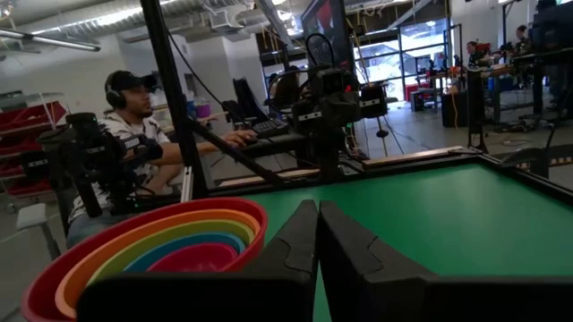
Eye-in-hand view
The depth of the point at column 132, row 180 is 0.83 m.
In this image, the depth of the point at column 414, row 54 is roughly 4.93 m.
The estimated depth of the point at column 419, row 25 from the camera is 4.85 m.
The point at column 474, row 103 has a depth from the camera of 3.28 m.
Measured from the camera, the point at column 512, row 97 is 3.93 m away.
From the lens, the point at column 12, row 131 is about 3.48 m away.
